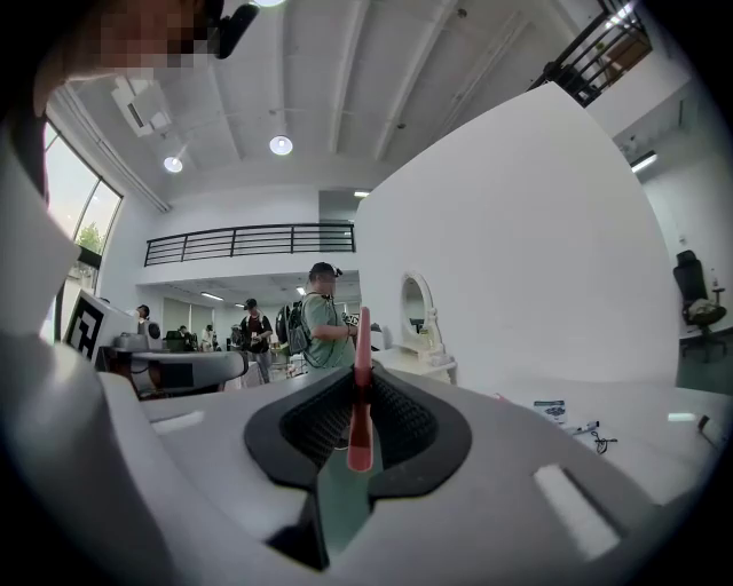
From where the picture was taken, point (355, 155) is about four hundred sixty-six centimetres away.
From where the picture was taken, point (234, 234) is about three hundred fifty-eight centimetres away.
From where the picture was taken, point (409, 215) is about one hundred seventy-one centimetres away.
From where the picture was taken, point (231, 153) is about three hundred forty-five centimetres away.
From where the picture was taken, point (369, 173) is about four hundred seventy-one centimetres away.
